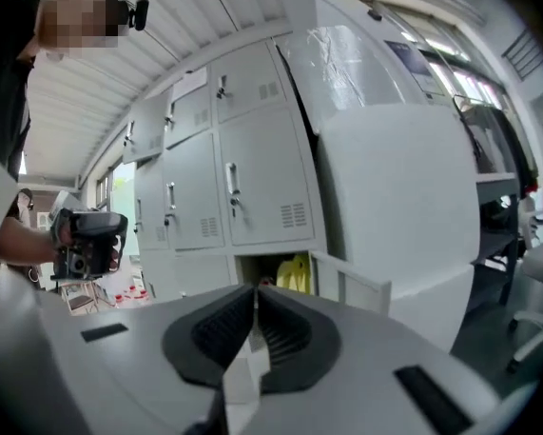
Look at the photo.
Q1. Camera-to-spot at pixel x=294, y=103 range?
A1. Roughly 403 millimeters

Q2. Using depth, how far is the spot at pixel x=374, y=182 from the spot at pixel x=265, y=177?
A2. Roughly 301 millimeters

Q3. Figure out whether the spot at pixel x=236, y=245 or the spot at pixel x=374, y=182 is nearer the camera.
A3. The spot at pixel x=374, y=182

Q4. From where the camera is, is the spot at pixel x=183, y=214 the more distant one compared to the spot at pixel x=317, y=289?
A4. Yes

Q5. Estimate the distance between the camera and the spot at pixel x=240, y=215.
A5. Roughly 454 millimeters

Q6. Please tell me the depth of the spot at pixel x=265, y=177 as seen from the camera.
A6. Roughly 433 millimeters

